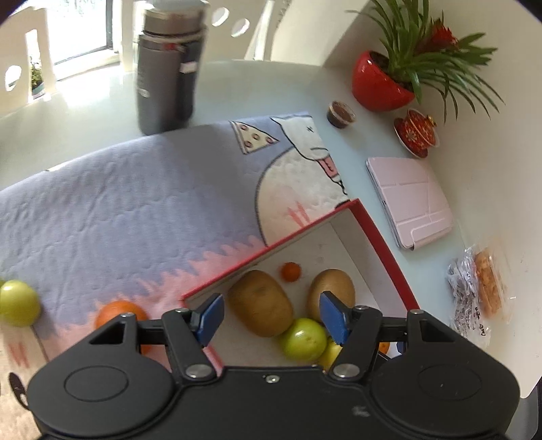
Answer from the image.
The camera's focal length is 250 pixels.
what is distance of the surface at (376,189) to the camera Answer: around 42.3 centimeters
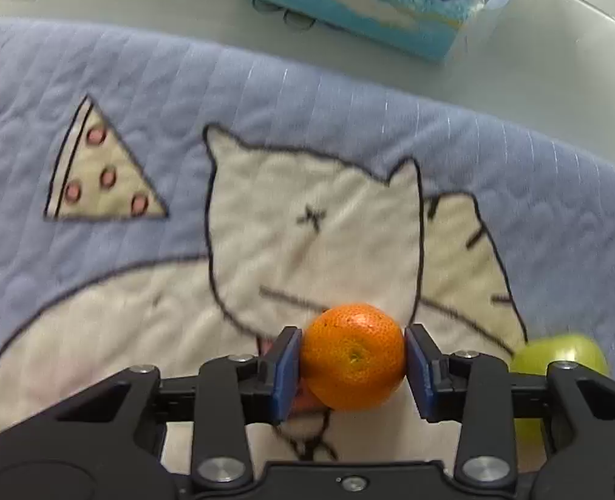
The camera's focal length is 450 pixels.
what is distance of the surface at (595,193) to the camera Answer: around 20.5 centimeters
